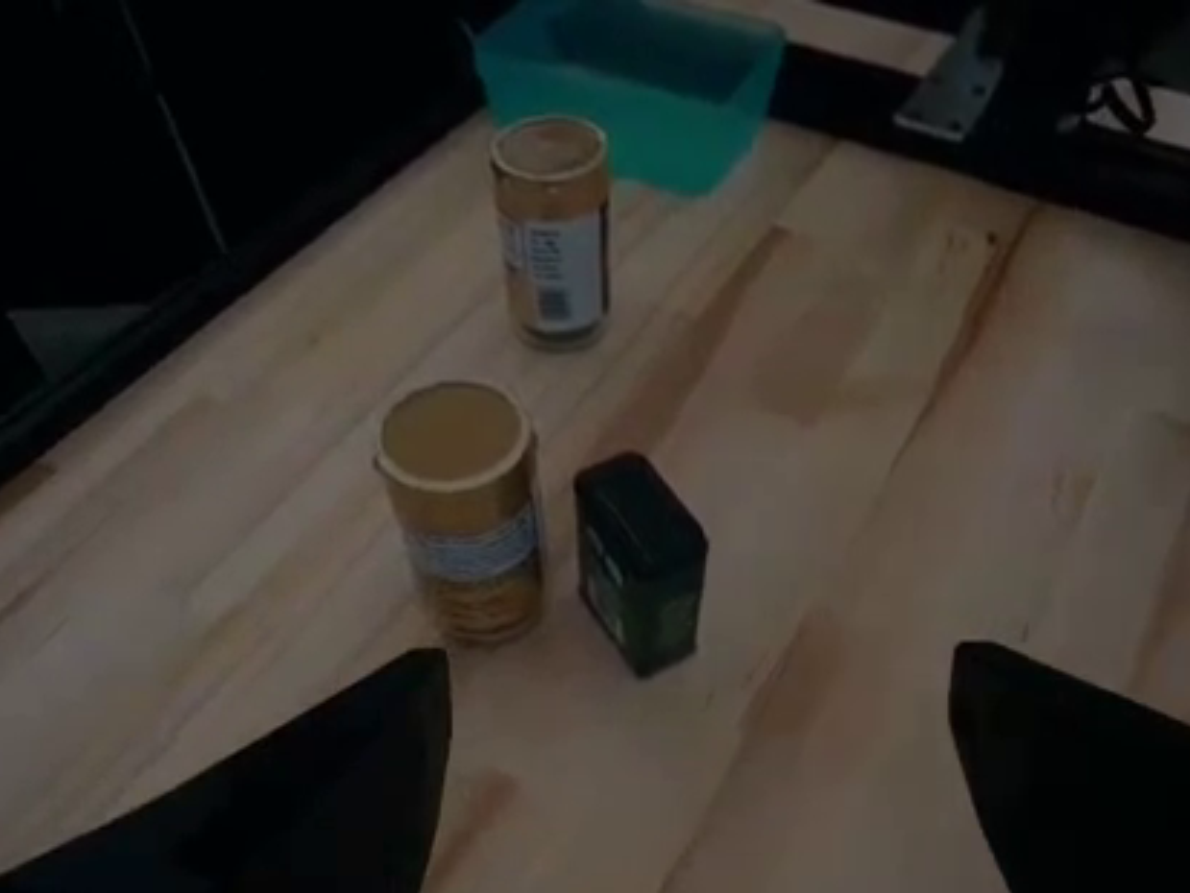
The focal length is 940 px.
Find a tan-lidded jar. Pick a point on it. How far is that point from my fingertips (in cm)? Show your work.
Where the fingertips would meet: at (706, 689), depth ≈ 11.0 cm
Tan-lidded jar: at (551, 145), depth ≈ 46.6 cm
Ahead = object depth − fingertip depth = 46.6 − 11.0 = 35.6 cm
Right of the fingertips ≈ -4.4 cm
Down from the fingertips ≈ -21.0 cm
Straight-line distance = √(ahead² + right² + down²) = √(35.6² + (-4.4)² + (-21.0)²) = 41.6 cm
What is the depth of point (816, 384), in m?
0.517
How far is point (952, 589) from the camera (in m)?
0.436
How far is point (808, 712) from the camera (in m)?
0.399
